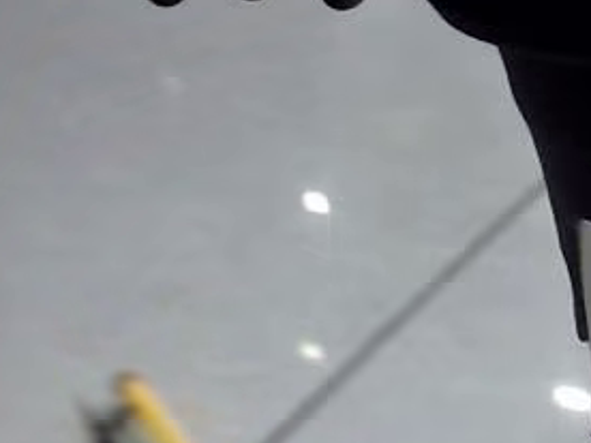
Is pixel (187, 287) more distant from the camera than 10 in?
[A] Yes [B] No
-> [A] Yes
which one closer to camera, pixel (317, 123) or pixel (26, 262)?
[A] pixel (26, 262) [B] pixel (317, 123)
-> [A] pixel (26, 262)
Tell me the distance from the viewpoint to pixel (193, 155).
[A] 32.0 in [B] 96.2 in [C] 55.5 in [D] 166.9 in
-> [A] 32.0 in
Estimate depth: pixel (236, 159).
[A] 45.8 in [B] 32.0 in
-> [B] 32.0 in
